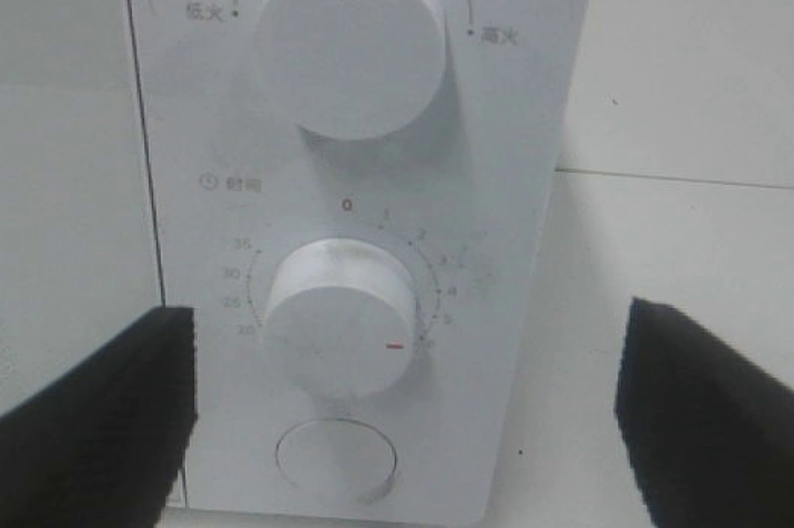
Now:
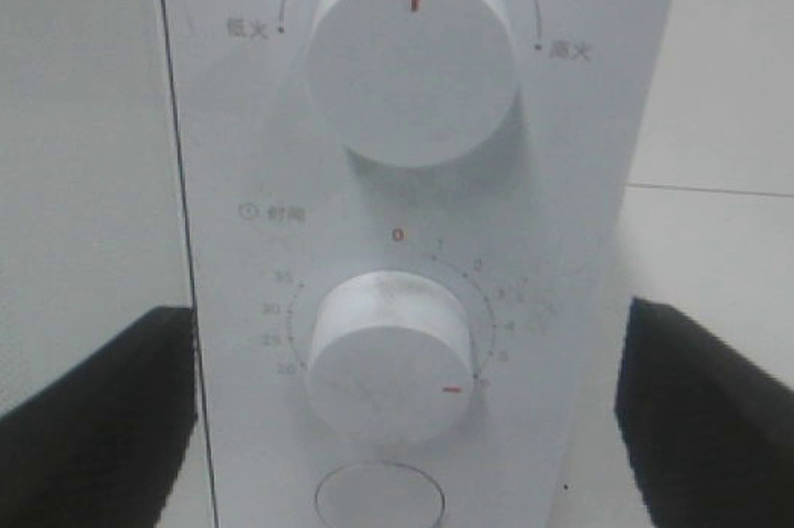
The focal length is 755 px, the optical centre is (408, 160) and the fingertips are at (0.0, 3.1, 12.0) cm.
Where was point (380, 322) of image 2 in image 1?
[327, 283]
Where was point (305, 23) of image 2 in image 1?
[256, 7]
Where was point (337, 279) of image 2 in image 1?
[292, 246]
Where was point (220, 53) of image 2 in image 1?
[180, 35]
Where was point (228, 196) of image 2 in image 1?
[190, 167]
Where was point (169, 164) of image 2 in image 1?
[135, 138]
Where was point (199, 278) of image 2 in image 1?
[164, 244]
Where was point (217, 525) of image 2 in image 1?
[184, 479]
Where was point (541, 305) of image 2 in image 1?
[480, 272]
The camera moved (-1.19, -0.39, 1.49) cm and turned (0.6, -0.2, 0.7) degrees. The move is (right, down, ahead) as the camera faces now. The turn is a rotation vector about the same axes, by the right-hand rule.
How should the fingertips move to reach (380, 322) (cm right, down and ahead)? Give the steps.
Same point in image 1: (327, 283)
Lens distortion: small
Corrected for the turn = (327, 283) rotated by (-0.6, 0.2, -0.7) degrees = (331, 292)
Disparity in x = 331 - 380 = -49 px
Pixels from centre = 331 - 408 = -77 px
Depth = (focal length * move right - pixels from centre * move ahead) / disparity = (755 * (-1.19) - (-77) * 1.49) / (-49) = (-898.45 - (-114.73)) / (-49) = -783.72 / (-49) = 16.0 cm
Right of the camera = (x - centre x) * depth / focal length = (380 - 408) * 16.0 / 755 = -0.6 cm
Down from the camera = (y - centre y) * depth / focal length = (322 - 160) * 16.0 / 755 = 3.4 cm
From the fingertips = (right, down, depth) - fingertips = (-0.6, 3.4, 16.0) - (0.0, 3.1, 12.0) = (-0.6, 0.3, 4.0) cm
Would the fingertips close on that exact spot? no
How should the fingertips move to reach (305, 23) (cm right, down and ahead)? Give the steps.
Same point in image 1: (256, 7)
Lens distortion: small
Corrected for the turn = (256, 7) rotated by (-0.6, 0.2, -0.7) degrees = (257, 17)
Disparity in x = 257 - 305 = -48 px
Pixels from centre = 257 - 408 = -151 px
Depth = (focal length * move right - pixels from centre * move ahead) / disparity = (755 * (-1.19) - (-151) * 1.49) / (-48) = (-898.45 - (-224.99)) / (-48) = -673.46 / (-48) = 14.0 cm
Right of the camera = (x - centre x) * depth / focal length = (305 - 408) * 14.0 / 755 = -1.9 cm
Down from the camera = (y - centre y) * depth / focal length = (23 - 160) * 14.0 / 755 = -2.5 cm
From the fingertips = (right, down, depth) - fingertips = (-1.9, -2.5, 14.0) - (0.0, 3.1, 12.0) = (-1.9, -5.6, 2.0) cm
Would the fingertips close on that exact spot? no
